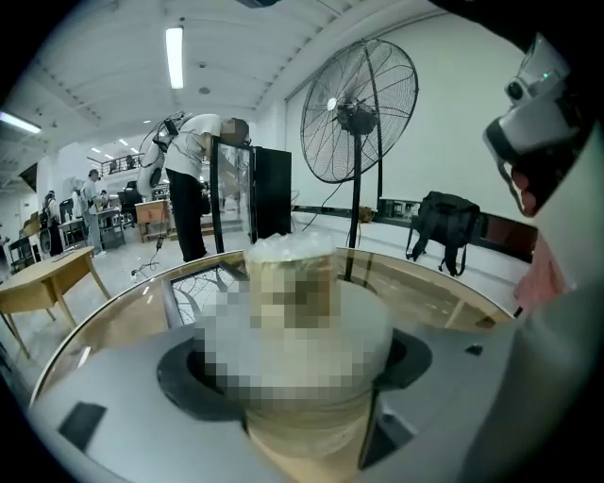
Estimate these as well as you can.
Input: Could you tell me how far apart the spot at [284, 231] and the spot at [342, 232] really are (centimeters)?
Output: That's roughly 60.5 centimeters.
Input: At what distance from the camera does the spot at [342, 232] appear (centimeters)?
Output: Estimated at 143.0 centimeters.
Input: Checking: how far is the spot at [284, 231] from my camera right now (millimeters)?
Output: Estimated at 1509 millimeters.
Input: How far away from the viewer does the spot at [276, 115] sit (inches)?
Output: It's about 87.6 inches away.
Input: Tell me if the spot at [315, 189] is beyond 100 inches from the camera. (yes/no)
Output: No
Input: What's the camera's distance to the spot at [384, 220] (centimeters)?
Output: Looks like 136.2 centimeters.
